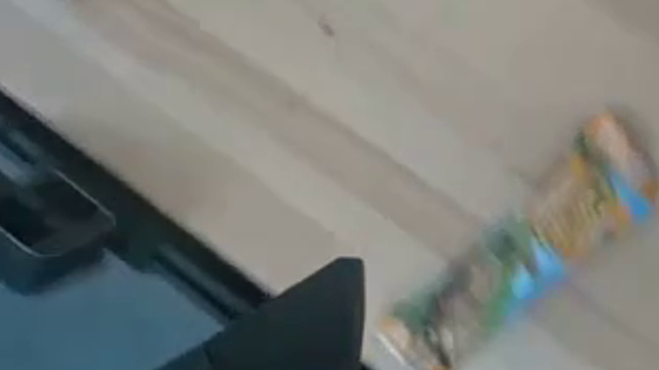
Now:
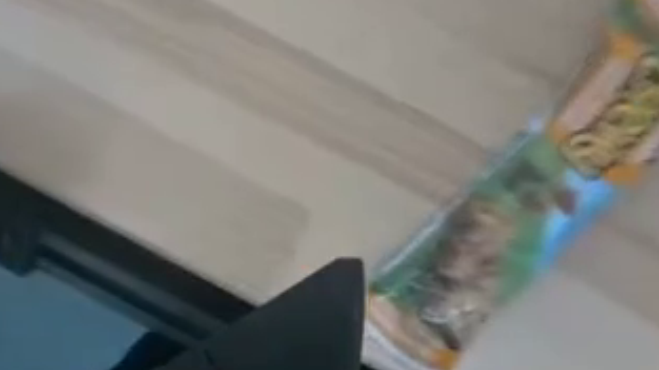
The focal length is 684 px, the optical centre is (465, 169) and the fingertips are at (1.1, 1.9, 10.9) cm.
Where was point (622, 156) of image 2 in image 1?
[571, 239]
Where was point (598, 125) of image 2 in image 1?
[558, 216]
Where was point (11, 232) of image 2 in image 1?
[137, 237]
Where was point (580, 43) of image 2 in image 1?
[552, 161]
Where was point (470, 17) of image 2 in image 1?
[481, 134]
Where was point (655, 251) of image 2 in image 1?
[596, 312]
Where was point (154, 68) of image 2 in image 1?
[266, 139]
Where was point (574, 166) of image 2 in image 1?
[540, 243]
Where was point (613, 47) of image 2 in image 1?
[572, 166]
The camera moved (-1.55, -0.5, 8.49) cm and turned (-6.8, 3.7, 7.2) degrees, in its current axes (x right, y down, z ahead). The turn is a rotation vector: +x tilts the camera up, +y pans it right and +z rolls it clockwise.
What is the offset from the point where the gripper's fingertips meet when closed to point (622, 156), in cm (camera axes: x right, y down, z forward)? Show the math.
Same point in image 1: (571, 239)
Lens distortion: small
With the camera's turn undone = (571, 239) rotated by (6.8, -3.7, -7.2) degrees = (529, 147)
Shift in x = 529 - 622 = -93 px
Pixels from centre = 529 - 465 = 64 px
Depth = (focal length * move right - pixels from centre * move ahead) / shift = (684 * (-1.55) - 64 * 8.49) / (-93) = (-1060.2 - 543.36) / (-93) = -1603.56 / (-93) = 17.2 cm
Right of the camera = (x - centre x) * depth / focal length = (622 - 465) * 17.2 / 684 = 3.9 cm
Down from the camera = (y - centre y) * depth / focal length = (156 - 169) * 17.2 / 684 = -0.3 cm
Offset = (right, down, depth) - fingertips = (3.9, -0.3, 17.2) - (1.1, 1.9, 10.9) = (2.8, -2.2, 6.3) cm
If I closed now, would that point be between the fingertips? no
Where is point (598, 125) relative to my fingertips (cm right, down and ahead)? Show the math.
Same point in image 1: (558, 216)
Lens distortion: small
With the camera's turn undone = (558, 216) rotated by (6.8, -3.7, -7.2) degrees = (513, 126)
Shift in x = 513 - 598 = -85 px
Pixels from centre = 513 - 465 = 48 px
Depth = (focal length * move right - pixels from centre * move ahead) / shift = (684 * (-1.55) - 48 * 8.49) / (-85) = (-1060.2 - 407.52) / (-85) = -1467.72 / (-85) = 17.3 cm
Right of the camera = (x - centre x) * depth / focal length = (598 - 465) * 17.3 / 684 = 3.4 cm
Down from the camera = (y - centre y) * depth / focal length = (125 - 169) * 17.3 / 684 = -1.1 cm
Offset = (right, down, depth) - fingertips = (3.4, -1.1, 17.3) - (1.1, 1.9, 10.9) = (2.3, -3.0, 6.4) cm
If I closed now, would that point be between the fingertips? no
